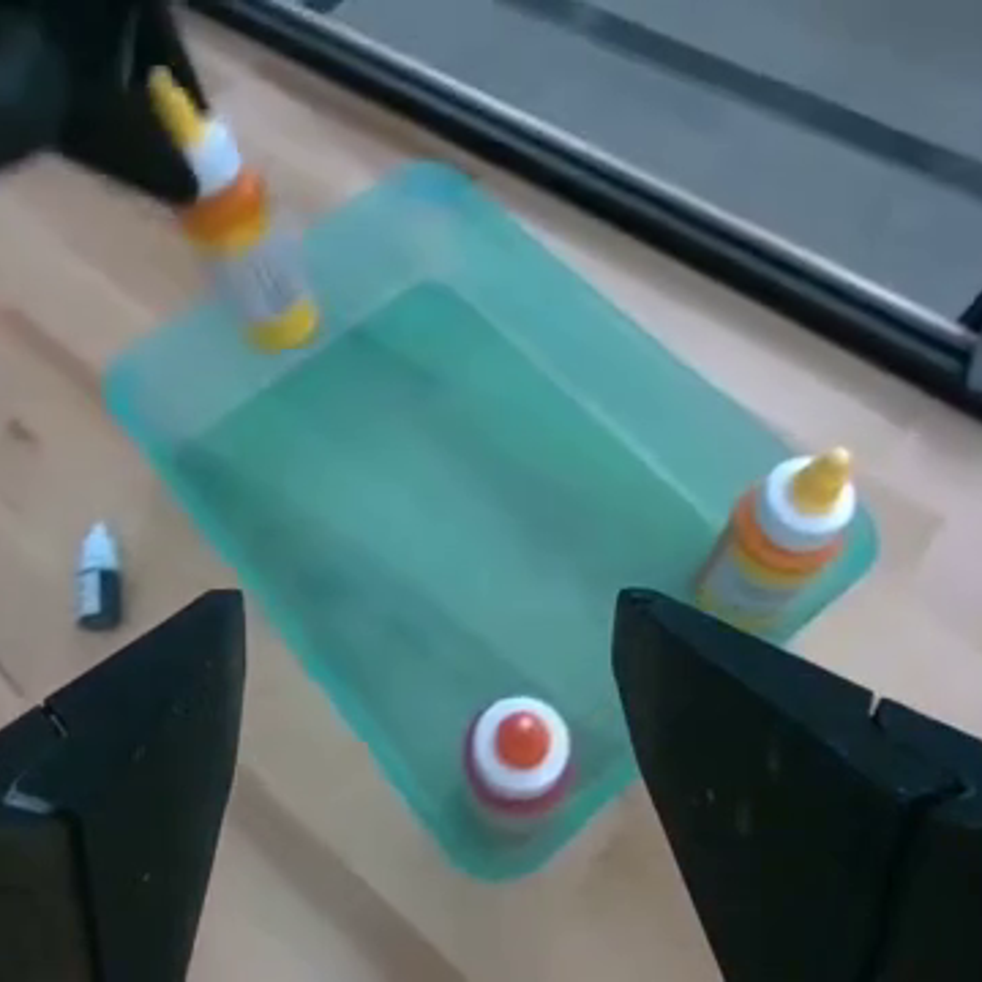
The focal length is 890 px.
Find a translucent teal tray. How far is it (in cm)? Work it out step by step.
Position in the image: (462, 467)
Edges: (287, 643), (669, 356)
Size in pixels = sqrt((669 - 287)**2 + (643 - 356)**2) = 478 px
True size ~ 22.3 cm
Depth = focal length * true size / size in pixels = 890 * 22.3 / 478 = 41.5 cm
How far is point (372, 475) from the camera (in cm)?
41.2
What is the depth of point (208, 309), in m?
0.39
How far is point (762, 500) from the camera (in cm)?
29.1
